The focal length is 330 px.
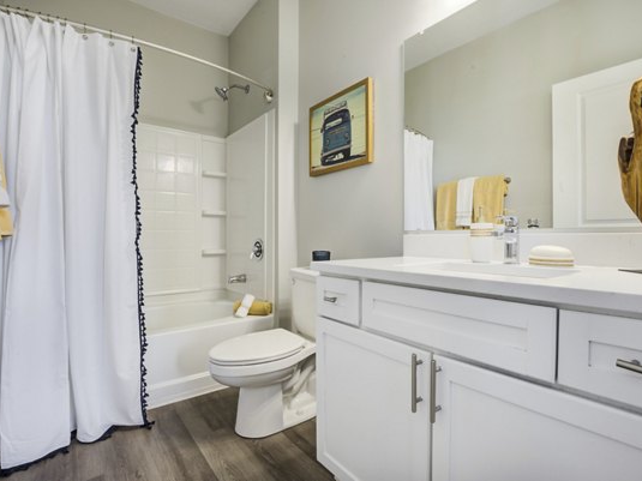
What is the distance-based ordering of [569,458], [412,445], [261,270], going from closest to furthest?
[569,458] < [412,445] < [261,270]

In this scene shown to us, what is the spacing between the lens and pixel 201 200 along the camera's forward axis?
273 cm

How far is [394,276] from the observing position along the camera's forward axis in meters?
0.92

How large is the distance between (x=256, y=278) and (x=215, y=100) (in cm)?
161

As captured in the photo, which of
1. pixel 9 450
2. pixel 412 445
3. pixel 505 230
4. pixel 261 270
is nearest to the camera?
pixel 412 445

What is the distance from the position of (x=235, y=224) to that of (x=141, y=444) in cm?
156

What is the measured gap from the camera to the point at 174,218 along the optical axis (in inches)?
102

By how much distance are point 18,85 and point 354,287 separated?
1603 millimetres

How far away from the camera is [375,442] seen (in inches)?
39.2

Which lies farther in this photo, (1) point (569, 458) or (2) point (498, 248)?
(2) point (498, 248)

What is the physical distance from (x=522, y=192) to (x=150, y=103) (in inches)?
102

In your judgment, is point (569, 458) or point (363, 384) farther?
point (363, 384)

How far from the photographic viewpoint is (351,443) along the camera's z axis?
1.08m

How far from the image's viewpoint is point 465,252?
51.4 inches

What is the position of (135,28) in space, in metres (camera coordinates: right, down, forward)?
(-1.37, -1.57, 2.46)

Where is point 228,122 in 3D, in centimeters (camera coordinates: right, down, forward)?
(-80, -102, 288)

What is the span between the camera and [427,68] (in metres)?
1.43

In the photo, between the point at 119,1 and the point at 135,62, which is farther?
the point at 119,1

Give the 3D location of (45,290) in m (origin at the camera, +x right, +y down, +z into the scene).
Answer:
(-1.16, 0.21, 1.40)

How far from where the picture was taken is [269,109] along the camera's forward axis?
2.28 meters

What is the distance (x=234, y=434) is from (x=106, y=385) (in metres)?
0.65

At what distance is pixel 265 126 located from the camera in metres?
2.25

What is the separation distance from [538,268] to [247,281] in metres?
1.94
